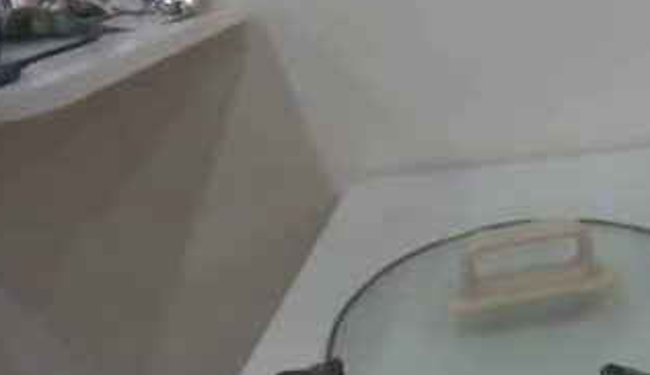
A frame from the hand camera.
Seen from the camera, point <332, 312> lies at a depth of 51.5 cm.
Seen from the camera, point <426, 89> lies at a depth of 70.6 cm.
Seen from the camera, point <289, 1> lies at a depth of 70.8 cm.
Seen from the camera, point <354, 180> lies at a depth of 76.8 cm.
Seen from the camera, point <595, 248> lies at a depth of 49.9 cm.
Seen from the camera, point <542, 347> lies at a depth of 41.1 cm.
